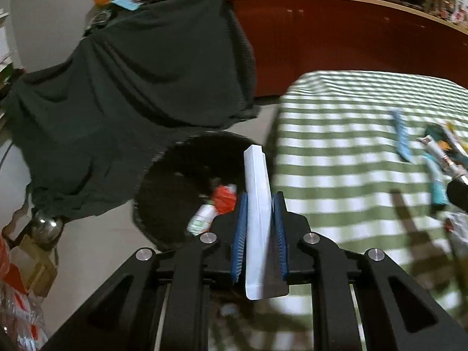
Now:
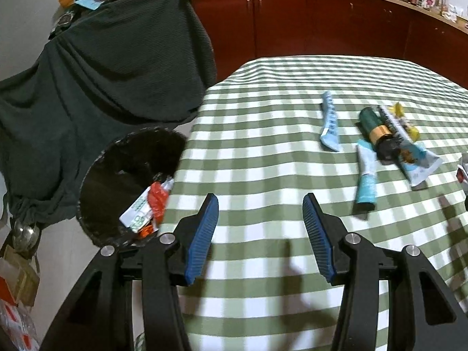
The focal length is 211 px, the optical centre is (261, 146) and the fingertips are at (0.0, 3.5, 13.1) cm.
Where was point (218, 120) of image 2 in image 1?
[302, 129]
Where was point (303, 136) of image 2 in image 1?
[383, 148]
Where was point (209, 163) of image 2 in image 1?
[306, 169]
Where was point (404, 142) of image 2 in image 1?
[460, 156]
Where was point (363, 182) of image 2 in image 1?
[435, 188]
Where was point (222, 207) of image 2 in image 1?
[328, 209]
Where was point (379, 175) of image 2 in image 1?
[442, 183]
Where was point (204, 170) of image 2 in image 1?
[303, 176]
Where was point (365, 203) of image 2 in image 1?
[441, 205]
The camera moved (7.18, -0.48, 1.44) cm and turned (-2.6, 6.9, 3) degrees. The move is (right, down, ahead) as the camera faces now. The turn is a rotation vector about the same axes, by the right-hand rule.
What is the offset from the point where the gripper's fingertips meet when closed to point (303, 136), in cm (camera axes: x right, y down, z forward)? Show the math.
Match in image 1: (383, 148)
Lens distortion: too large to triangulate
Depth by eye ≈ 21.8 cm
Right of the camera = (x - centre x) · depth / focal length = (303 - 261) · 21.8 / 211 = 4.3 cm
Down from the camera = (y - centre y) · depth / focal length = (136 - 146) · 21.8 / 211 = -1.0 cm
From the fingertips = (right, down, depth) - fingertips = (4.3, -1.0, 21.8) - (0.0, 3.5, 13.1) = (4.3, -4.5, 8.7) cm
Would the fingertips close on that exact spot? no
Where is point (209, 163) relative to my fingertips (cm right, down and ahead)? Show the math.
Match in image 1: (306, 169)
Lens distortion: small
Without the rotation = (306, 169) rotated by (2.6, -6.9, -3) degrees = (281, 157)
Disparity in x = 281 - 209 = 72 px
Pixels from centre = 281 - 261 = 20 px
Depth = (focal length · move right - pixels from centre · move ahead) / disparity = (211 · 7.18 - 20 · 1.44) / 72 = (1514.98 - 28.8) / 72 = 1486.18 / 72 = 20.6 cm
Right of the camera = (x - centre x) · depth / focal length = (209 - 261) · 20.6 / 211 = -5.1 cm
Down from the camera = (y - centre y) · depth / focal length = (163 - 146) · 20.6 / 211 = 1.7 cm
From the fingertips = (right, down, depth) - fingertips = (-5.1, 1.7, 20.6) - (0.0, 3.5, 13.1) = (-5.1, -1.8, 7.5) cm
Would the fingertips close on that exact spot? no
